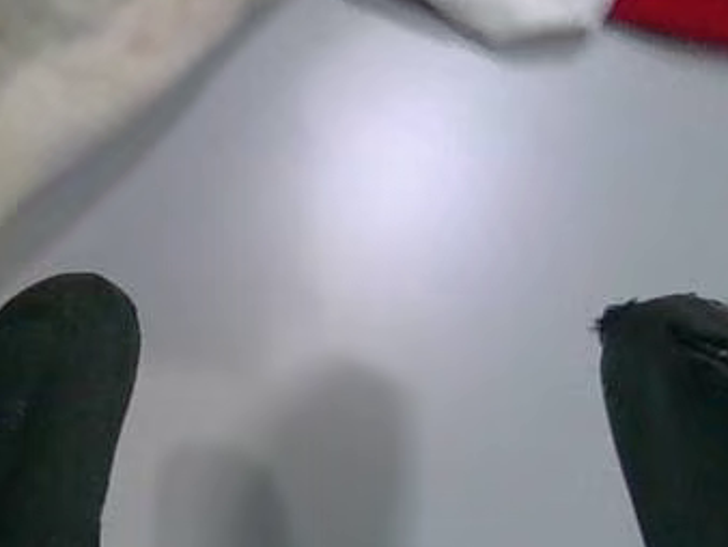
Identify the one closer to the camera: point column 345, row 461 or point column 537, row 123. Reply in plain English.
Answer:
Between point column 537, row 123 and point column 345, row 461, the nearer to the camera turns out to be point column 345, row 461.
Identify the one closer to the camera: point column 50, row 162 or point column 164, row 141. Reply in plain English.
Answer:
Between point column 164, row 141 and point column 50, row 162, the nearer to the camera turns out to be point column 50, row 162.
Identify the one closer to the camera: point column 645, row 423 or point column 294, row 382. Reply in plain English.
Answer:
Between point column 294, row 382 and point column 645, row 423, the nearer to the camera turns out to be point column 645, row 423.
How far is point column 248, row 253 from where the picture was taken? Give it in cm. Reply in plain English.
Answer:
The distance from the camera to point column 248, row 253 is 16.1 centimeters.
What is the true 3D distance from point column 248, row 253 to point column 164, row 141? Give it in cm. Reply in plain English.
Answer:
The 3D distance between point column 248, row 253 and point column 164, row 141 comes to 2.9 centimeters.
